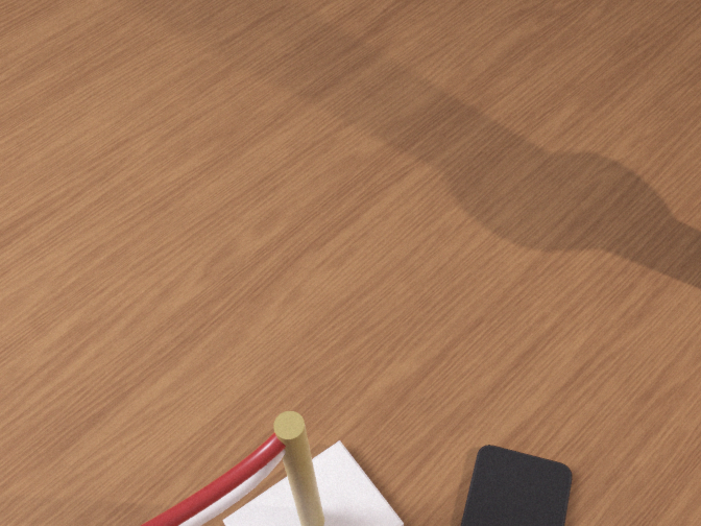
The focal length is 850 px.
Which object lies further away from the lens, the spot at (x=317, y=511) or the spot at (x=450, y=413)?
a) the spot at (x=317, y=511) b) the spot at (x=450, y=413)
b
Which is farther out, the spot at (x=338, y=452) or the spot at (x=165, y=41)?
a) the spot at (x=165, y=41) b) the spot at (x=338, y=452)
a
the camera and the spot at (x=231, y=448) less than 400 millimeters apart?
a) Yes b) No
b
What is the distance between the camera and the spot at (x=567, y=479)?
a) 1078 millimeters b) 434 millimeters c) 684 millimeters
c
Find the distance between the spot at (x=464, y=507) and the camera.
a) 318 millimeters b) 676 millimeters
b
